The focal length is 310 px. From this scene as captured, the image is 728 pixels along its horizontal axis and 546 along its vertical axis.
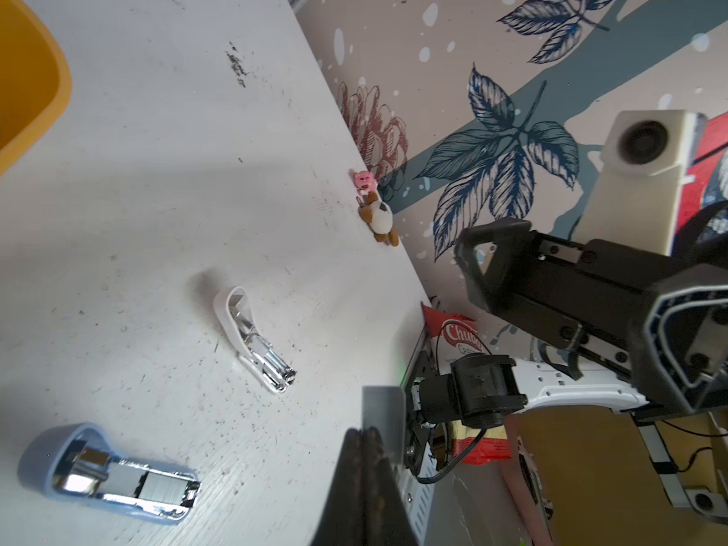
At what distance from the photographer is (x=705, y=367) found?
0.142 metres

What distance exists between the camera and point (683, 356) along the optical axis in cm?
14.2

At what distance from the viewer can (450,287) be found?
29.40 inches

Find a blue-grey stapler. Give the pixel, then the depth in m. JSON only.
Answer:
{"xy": [114, 477], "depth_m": 0.167}

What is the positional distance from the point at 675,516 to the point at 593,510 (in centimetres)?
16.6

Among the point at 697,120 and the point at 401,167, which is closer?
the point at 697,120

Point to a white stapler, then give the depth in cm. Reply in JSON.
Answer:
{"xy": [251, 345], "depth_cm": 26.7}

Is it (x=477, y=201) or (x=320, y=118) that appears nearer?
(x=320, y=118)

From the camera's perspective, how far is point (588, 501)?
2.748 feet

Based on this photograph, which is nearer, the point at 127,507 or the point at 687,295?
the point at 687,295

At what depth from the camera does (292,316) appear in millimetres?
339

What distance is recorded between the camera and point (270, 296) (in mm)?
322

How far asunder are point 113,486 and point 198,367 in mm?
83

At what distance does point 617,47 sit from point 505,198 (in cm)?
26.5

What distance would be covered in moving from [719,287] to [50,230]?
1.146 ft

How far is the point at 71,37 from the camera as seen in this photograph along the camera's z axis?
0.238 metres

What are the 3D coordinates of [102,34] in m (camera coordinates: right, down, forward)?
(-0.229, -0.195, 0.261)

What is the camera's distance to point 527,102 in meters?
0.558

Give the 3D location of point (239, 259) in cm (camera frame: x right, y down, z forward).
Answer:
(-12.4, -1.3, 30.5)
